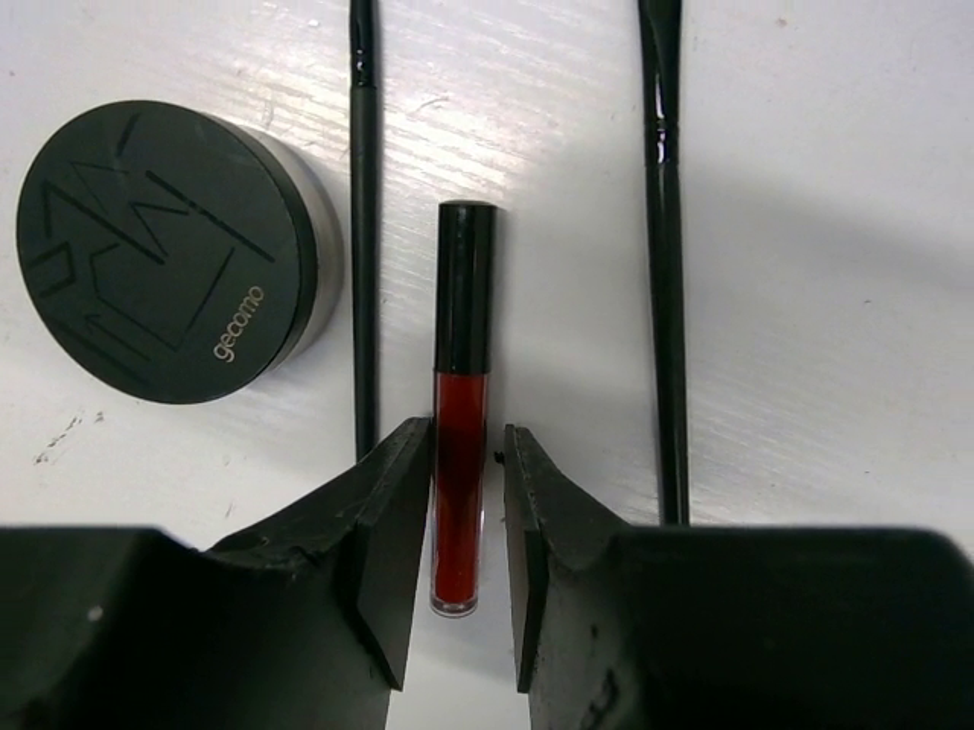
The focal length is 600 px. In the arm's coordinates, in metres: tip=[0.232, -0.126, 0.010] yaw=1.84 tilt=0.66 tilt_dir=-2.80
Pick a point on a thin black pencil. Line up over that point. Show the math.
Thin black pencil: at (362, 259)
Going straight down, the gripper lands at: (462, 437)
Gap right in the image ≈ -0.024 m
Gap up in the image ≈ 0.044 m
Image right, in the arm's axes = (cos(yaw), sin(yaw)) = (cos(1.84), sin(1.84)) = (-0.266, 0.964)
Image up, in the arm's axes = (-sin(yaw), cos(yaw)) = (-0.964, -0.266)
Move = gap right · image right + gap up · image up = -0.024 · (-0.266, 0.964) + 0.044 · (-0.964, -0.266) = (-0.036, -0.035) m
Goal = tip + move = (0.232, -0.126) + (-0.036, -0.035) = (0.196, -0.161) m
Distance to move = √((-0.036)² + (-0.035)²) = 0.050 m
Already lined up (within 0.02 m)? 0.050 ≥ 0.02, so no
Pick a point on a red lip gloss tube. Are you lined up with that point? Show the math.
Red lip gloss tube: at (460, 336)
Going straight down, the gripper lands at: (462, 437)
Gap right in the image ≈ 0.000 m
Gap up in the image ≈ 0.027 m
Image right, in the arm's axes = (cos(yaw), sin(yaw)) = (cos(1.84), sin(1.84)) = (-0.266, 0.964)
Image up, in the arm's axes = (-sin(yaw), cos(yaw)) = (-0.964, -0.266)
Move = gap right · image right + gap up · image up = 0.000 · (-0.266, 0.964) + 0.027 · (-0.964, -0.266) = (-0.026, -0.007) m
Goal = tip + move = (0.232, -0.126) + (-0.026, -0.007) = (0.206, -0.133) m
Distance to move = √((-0.026)² + (-0.007)²) = 0.027 m
Lined up (within 0.02 m)? 0.027 ≥ 0.02, so no
